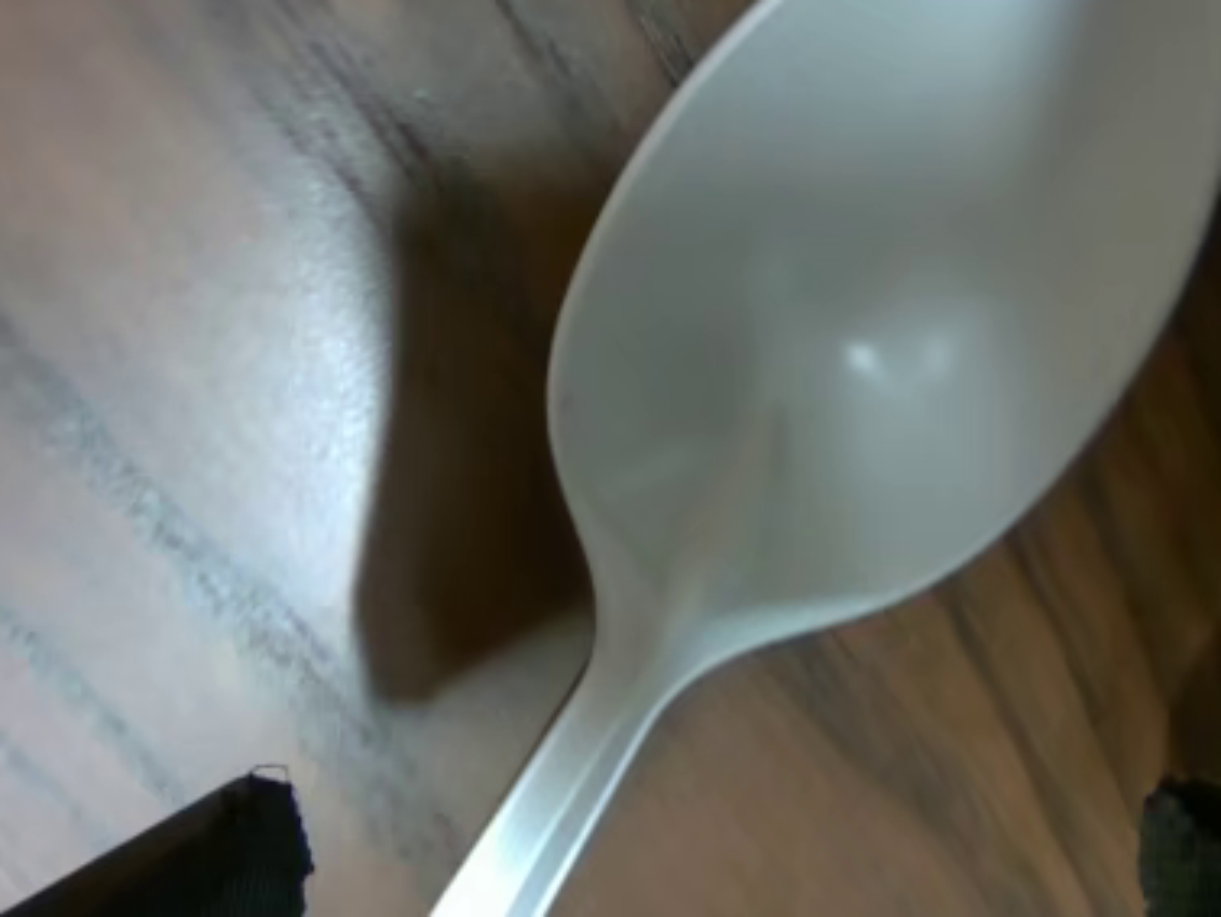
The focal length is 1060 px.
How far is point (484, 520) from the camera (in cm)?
9.4
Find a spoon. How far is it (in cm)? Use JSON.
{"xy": [892, 247], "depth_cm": 7.3}
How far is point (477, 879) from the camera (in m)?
0.113
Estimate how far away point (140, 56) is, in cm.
7.7
